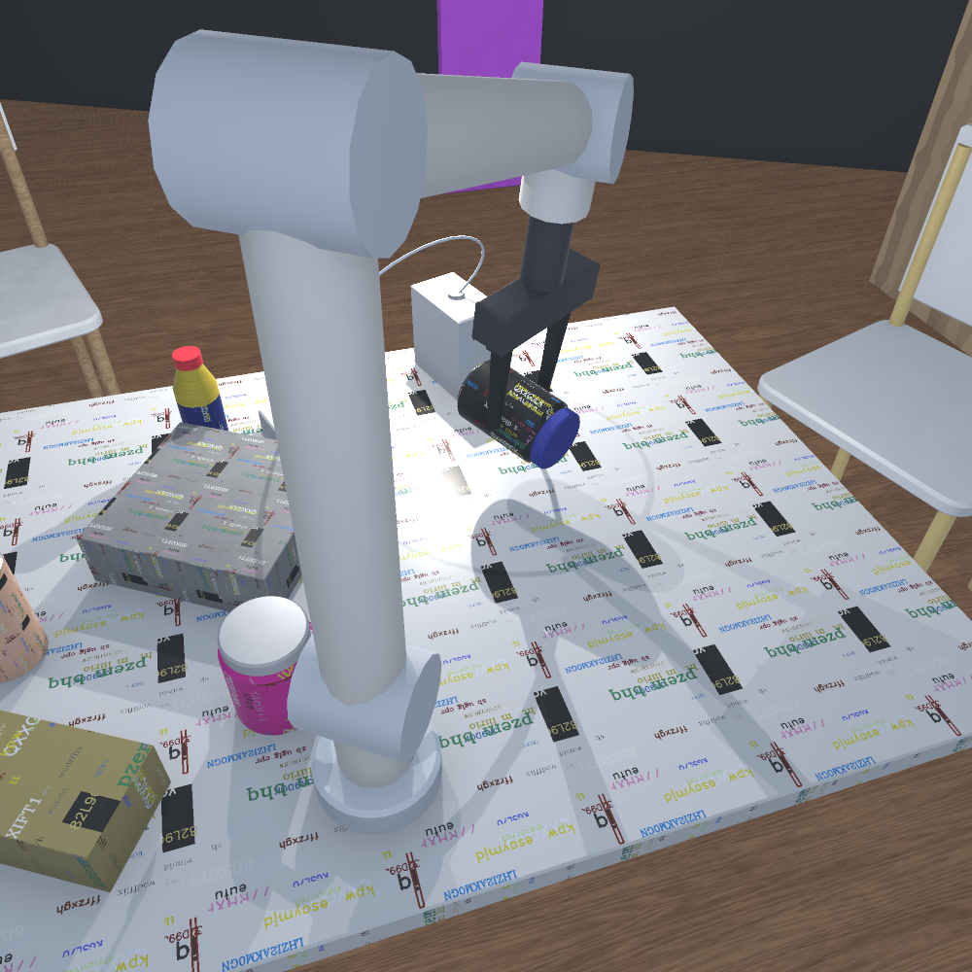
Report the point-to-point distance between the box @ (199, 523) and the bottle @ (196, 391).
17.6 cm.
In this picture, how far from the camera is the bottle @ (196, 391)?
91.3 cm.
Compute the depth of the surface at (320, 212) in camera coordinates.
32.2 cm.
